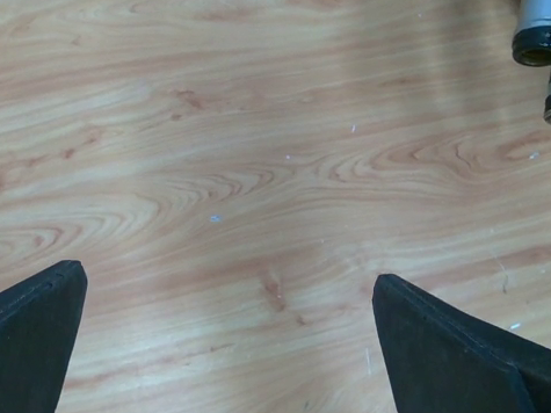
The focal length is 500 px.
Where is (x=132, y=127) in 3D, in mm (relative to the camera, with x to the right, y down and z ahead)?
(-124, -69, 424)

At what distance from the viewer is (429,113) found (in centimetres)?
46.3

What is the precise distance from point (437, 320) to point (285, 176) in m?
0.34

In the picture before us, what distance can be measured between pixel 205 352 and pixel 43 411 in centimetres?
30.3

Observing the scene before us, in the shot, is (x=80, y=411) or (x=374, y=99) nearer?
(x=80, y=411)

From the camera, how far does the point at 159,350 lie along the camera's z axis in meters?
0.40

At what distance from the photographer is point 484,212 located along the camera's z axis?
1.500 ft

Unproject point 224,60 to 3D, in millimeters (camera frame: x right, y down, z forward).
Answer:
(-46, -129, 443)

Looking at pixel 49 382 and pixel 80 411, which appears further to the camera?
pixel 80 411

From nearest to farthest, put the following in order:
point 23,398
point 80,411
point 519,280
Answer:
point 23,398, point 80,411, point 519,280

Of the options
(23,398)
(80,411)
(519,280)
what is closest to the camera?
(23,398)

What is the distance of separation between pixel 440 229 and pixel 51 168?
339 mm

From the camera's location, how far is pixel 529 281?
0.46 meters

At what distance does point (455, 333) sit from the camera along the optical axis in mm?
98

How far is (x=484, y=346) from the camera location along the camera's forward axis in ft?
0.30

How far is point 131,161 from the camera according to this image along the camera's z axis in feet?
1.38

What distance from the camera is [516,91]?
47.7cm

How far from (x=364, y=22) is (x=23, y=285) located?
0.42 m

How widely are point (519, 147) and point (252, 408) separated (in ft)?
1.08

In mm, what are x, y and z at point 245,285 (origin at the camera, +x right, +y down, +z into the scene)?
(-26, 67, 420)

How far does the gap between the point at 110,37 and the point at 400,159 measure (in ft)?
0.91

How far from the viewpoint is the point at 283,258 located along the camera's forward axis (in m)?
0.43

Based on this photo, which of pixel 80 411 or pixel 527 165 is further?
pixel 527 165
